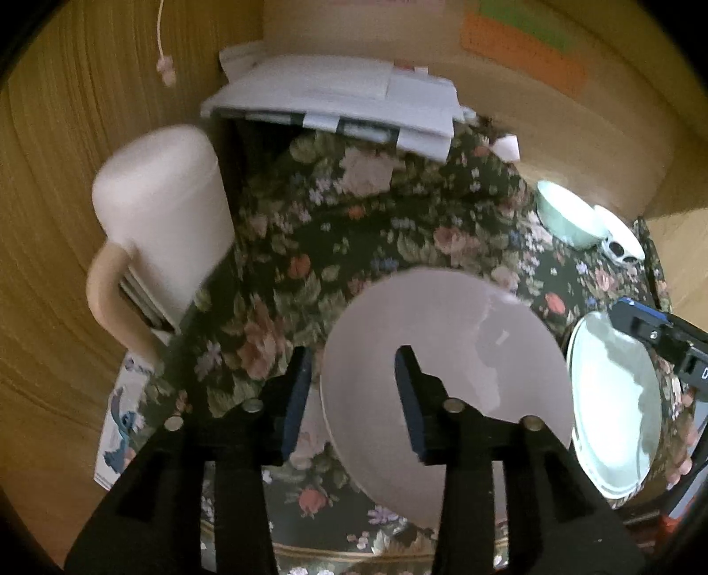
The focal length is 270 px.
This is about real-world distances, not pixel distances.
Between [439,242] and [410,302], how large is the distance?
5.62 inches

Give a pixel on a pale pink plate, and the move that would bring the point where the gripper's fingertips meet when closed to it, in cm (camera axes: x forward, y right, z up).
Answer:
(447, 349), offset (2.9, 5.9, -0.5)

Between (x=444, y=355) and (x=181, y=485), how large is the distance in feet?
0.499

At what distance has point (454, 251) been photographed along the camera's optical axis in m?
0.268

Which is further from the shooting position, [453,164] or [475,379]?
[453,164]

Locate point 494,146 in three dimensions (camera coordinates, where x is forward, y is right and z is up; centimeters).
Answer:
(27.2, 17.5, 17.2)

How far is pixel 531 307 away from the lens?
235mm

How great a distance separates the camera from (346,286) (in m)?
0.226

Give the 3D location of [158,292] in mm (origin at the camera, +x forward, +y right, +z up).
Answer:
(138, -122, -4)

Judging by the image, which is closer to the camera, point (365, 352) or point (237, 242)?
point (365, 352)

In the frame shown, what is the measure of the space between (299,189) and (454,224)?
17.6 centimetres

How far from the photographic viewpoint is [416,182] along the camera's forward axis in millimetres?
256

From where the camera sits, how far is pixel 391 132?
0.173 meters

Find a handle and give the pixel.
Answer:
(105,289)

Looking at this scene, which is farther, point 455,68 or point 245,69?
point 455,68

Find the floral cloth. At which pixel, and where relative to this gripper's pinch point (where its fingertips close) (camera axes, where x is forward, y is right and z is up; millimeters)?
(354,212), offset (150, 1, 112)

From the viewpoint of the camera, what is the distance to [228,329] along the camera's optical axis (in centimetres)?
16.7

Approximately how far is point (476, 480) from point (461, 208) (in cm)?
32.3

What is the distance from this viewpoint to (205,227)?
13.3cm

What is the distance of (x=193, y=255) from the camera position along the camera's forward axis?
0.437 ft
